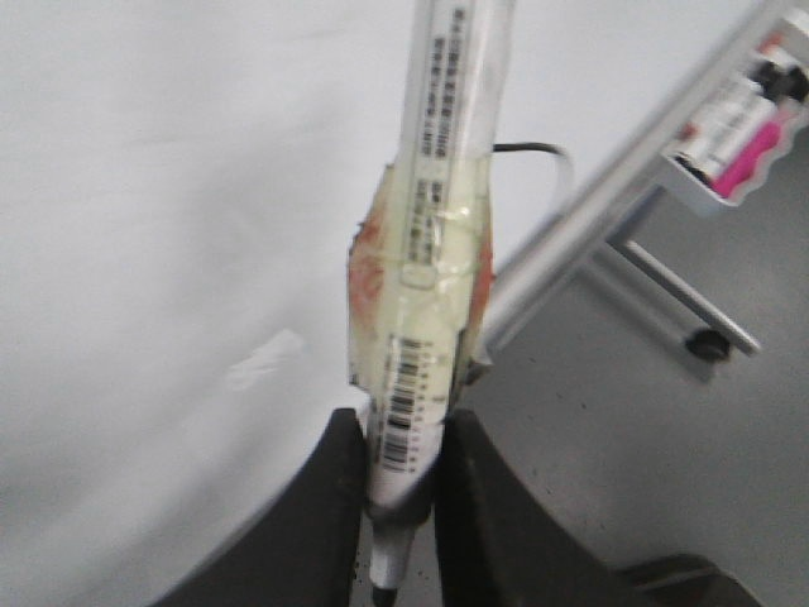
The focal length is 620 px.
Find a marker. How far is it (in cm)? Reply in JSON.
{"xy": [420, 262], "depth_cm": 9.5}
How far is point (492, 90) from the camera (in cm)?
9.0
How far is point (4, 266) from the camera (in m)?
0.14
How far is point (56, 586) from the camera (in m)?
0.17
